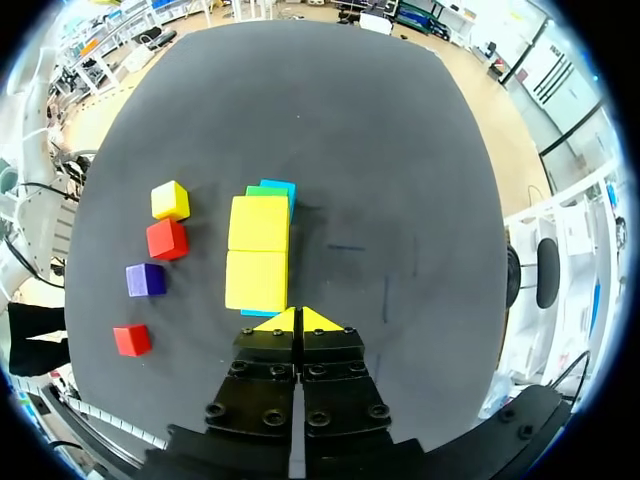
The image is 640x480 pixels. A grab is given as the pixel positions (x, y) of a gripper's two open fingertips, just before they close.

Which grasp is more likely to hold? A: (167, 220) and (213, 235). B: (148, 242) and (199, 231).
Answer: B

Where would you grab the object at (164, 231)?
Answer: [[144, 249], [205, 234]]

